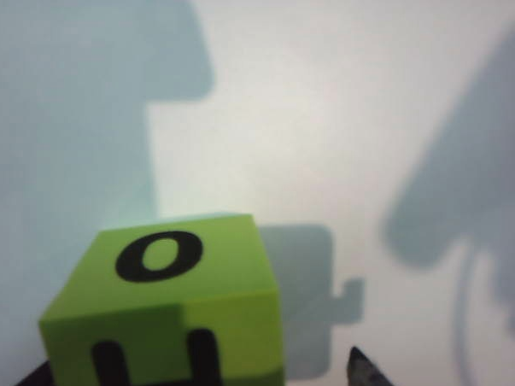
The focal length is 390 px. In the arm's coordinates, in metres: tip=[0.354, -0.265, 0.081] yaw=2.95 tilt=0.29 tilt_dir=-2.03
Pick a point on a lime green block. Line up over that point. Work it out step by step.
Lime green block: at (162, 320)
Going straight down, the gripper lands at: (211, 361)
Offset right in the picture ≈ -0.010 m
Offset up in the picture ≈ 0.016 m
Picture right, in the arm's axes = (cos(yaw), sin(yaw)) = (cos(2.95), sin(2.95)) = (-0.982, 0.190)
Picture up, in the arm's axes = (-sin(yaw), cos(yaw)) = (-0.190, -0.982)
Move = offset right * picture right + offset up * picture up = -0.010 * (-0.982, 0.190) + 0.016 * (-0.190, -0.982) = (0.007, -0.018) m
Target = tip + move = (0.354, -0.265) + (0.007, -0.018) = (0.361, -0.283) m
Distance to move = sqrt(0.007^2 + (-0.018)^2) = 0.019 m
Already lined up (within 0.02 m)? 0.019 < 0.02, so yes
